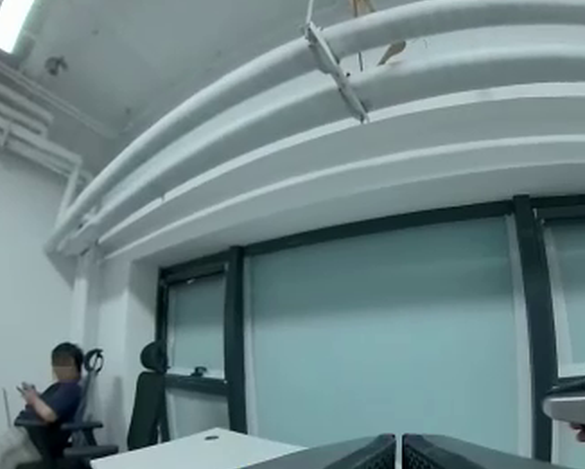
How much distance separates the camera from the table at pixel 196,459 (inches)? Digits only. 32.3
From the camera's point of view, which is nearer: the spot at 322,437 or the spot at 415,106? spot at 415,106
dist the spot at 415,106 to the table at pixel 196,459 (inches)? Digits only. 61.8
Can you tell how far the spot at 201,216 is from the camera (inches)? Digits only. 70.6
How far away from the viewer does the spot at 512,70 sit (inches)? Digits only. 26.1
